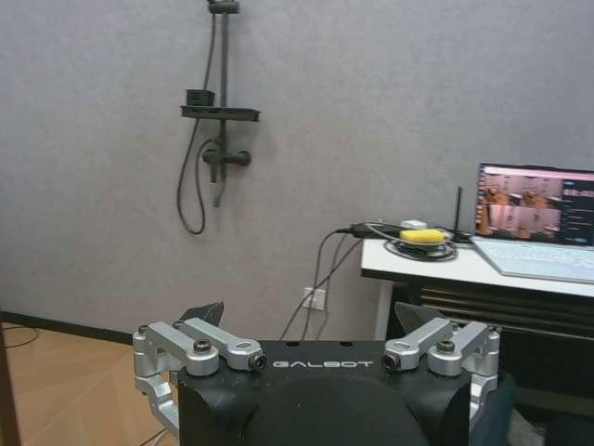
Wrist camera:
The point at (564, 331) sits 28.6 in from the camera.
Of the two, the point at (77, 140) and the point at (544, 284), the farther is the point at (77, 140).
The range from the camera to the point at (324, 255) is 48.0 in.
As the crow flies, the point at (540, 257) to the point at (452, 78) is 23.9 in.
Between the point at (69, 21) and the point at (452, 78), the one lying at greater depth is the point at (69, 21).
The point at (77, 140) and the point at (564, 331) are 68.6 in apart.
Along the camera's viewing axis, the point at (540, 257) is 32.9 in out.
A straight line from the point at (544, 284) to the point at (69, 21) would be 70.4 in long.
